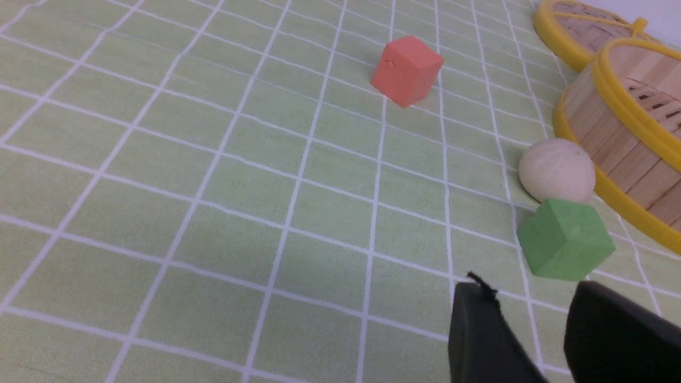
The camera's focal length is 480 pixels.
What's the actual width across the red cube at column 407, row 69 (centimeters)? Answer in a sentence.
A gripper closing on the red cube at column 407, row 69 needs an opening of about 4.6 cm.

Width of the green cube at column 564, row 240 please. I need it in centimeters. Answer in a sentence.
From the image, the width of the green cube at column 564, row 240 is estimated at 5.2 cm.

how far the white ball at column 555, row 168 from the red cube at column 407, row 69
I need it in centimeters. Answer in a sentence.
The Euclidean distance from the white ball at column 555, row 168 to the red cube at column 407, row 69 measures 12.3 cm.

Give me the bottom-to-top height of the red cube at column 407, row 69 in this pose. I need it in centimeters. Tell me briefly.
The red cube at column 407, row 69 stands 3.6 cm high.

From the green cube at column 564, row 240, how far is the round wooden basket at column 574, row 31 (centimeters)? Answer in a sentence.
The green cube at column 564, row 240 and the round wooden basket at column 574, row 31 are 37.6 cm apart.

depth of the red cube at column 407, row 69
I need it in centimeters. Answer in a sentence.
The z-distance from the camera to the red cube at column 407, row 69 is 34.9 cm.

